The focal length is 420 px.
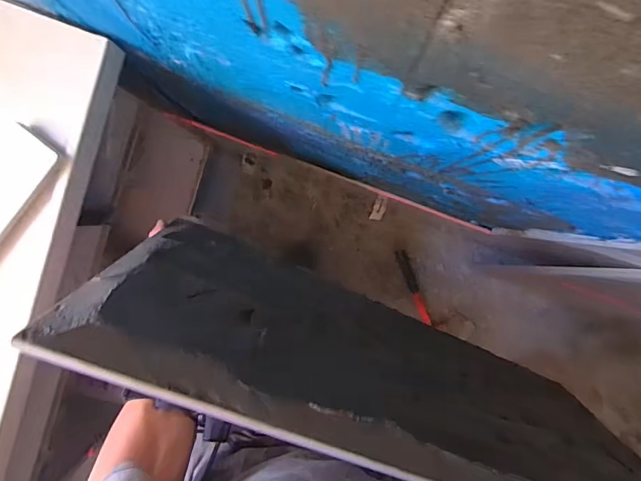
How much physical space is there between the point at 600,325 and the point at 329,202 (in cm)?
96.7

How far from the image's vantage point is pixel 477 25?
0.21 metres

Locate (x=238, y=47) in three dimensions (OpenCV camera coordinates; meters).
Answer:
(-0.072, -0.172, 0.395)

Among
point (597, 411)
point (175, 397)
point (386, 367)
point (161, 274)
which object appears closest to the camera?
point (175, 397)

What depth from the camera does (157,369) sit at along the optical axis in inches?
11.25

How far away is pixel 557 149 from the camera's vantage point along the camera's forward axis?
34.5cm

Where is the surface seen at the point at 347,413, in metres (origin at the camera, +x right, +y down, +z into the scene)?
(0.021, 0.134, 0.317)

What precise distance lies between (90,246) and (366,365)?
21.43 inches

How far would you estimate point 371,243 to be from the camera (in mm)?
1420

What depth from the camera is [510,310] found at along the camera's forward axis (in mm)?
1419

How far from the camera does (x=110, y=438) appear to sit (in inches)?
17.29

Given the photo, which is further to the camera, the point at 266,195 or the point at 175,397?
the point at 266,195

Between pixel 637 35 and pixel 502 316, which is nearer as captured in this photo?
pixel 637 35

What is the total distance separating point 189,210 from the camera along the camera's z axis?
1.22m

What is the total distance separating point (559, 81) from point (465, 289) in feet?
4.16

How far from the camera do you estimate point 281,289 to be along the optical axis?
52.9 cm

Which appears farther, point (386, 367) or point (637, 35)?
point (386, 367)

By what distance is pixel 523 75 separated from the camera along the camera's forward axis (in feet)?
0.80

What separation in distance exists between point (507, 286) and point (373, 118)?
1.15 metres

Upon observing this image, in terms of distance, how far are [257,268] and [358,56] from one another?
1.060 ft

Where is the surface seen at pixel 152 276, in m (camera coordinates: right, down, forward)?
(-0.151, 0.034, 0.390)

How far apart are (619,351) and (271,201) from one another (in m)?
1.23

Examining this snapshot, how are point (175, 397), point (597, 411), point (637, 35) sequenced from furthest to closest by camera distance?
1. point (597, 411)
2. point (175, 397)
3. point (637, 35)
